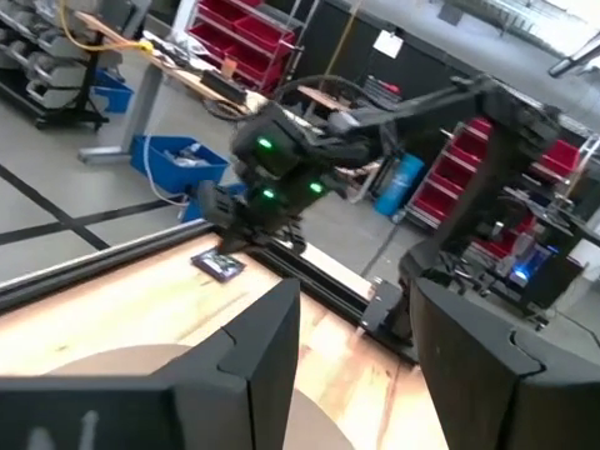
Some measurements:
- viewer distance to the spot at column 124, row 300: 0.493 m
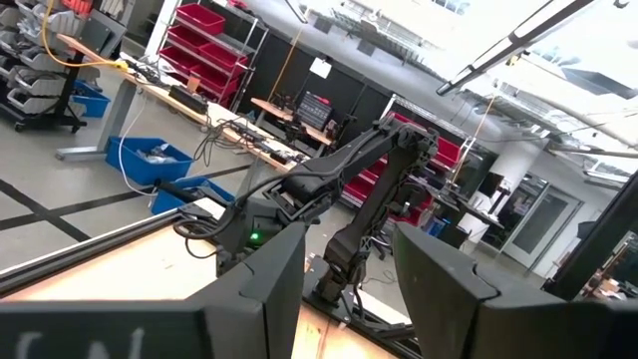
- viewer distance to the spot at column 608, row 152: 4.024 m
